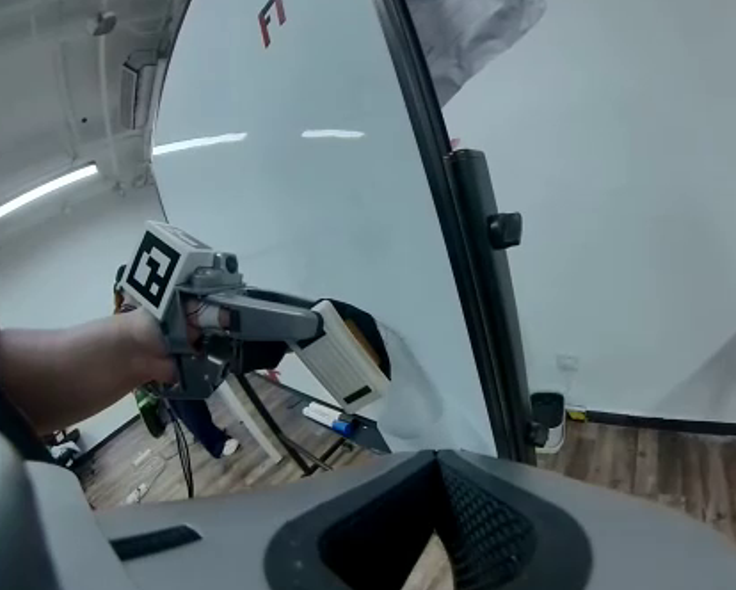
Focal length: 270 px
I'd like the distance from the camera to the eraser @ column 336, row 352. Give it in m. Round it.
0.25 meters.
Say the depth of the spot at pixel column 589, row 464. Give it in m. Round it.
0.76 meters.
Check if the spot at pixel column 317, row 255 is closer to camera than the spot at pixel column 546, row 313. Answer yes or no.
Yes.
